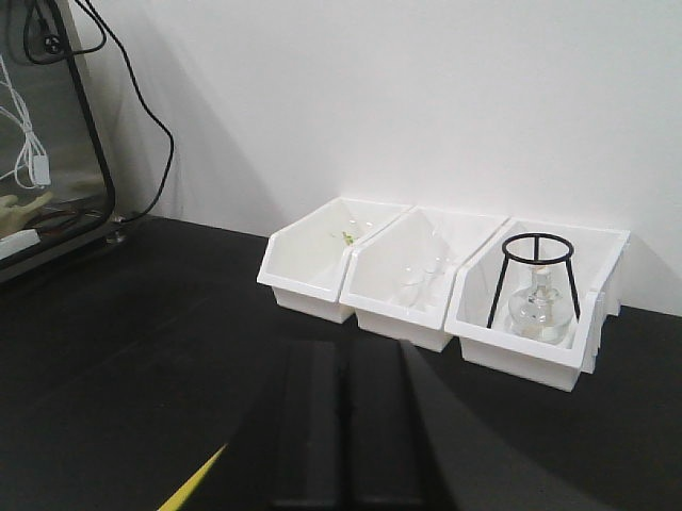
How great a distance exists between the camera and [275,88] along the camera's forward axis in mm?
941

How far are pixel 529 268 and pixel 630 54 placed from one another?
0.273m

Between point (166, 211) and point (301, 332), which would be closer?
point (301, 332)

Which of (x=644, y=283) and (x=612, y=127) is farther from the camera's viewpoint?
(x=644, y=283)

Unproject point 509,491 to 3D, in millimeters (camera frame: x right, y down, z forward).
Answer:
(22, 32, 67)

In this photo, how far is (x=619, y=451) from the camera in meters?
0.509

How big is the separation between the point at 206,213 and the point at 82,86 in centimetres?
35.5

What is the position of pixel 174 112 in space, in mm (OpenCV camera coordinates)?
(-353, -276, 1131)

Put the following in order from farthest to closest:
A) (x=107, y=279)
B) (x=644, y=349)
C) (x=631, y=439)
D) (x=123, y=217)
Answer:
(x=123, y=217) → (x=107, y=279) → (x=644, y=349) → (x=631, y=439)

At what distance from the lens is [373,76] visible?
0.817m

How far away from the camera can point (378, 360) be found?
0.343 feet

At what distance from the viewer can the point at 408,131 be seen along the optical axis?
2.690ft

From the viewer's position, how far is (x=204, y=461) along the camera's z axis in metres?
0.564

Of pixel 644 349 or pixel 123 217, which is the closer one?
pixel 644 349

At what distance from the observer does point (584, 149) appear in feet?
2.234

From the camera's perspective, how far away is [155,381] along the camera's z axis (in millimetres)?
707

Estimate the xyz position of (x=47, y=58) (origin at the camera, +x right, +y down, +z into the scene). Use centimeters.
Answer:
(-54.6, -34.4, 99.3)

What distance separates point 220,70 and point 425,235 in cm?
50.8

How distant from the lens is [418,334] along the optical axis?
0.686 metres

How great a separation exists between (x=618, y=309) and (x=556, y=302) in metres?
0.119

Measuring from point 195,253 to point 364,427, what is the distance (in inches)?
40.85

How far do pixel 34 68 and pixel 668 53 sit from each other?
1.036 metres

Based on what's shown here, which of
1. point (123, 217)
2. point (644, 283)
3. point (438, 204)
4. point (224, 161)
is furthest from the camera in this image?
point (123, 217)
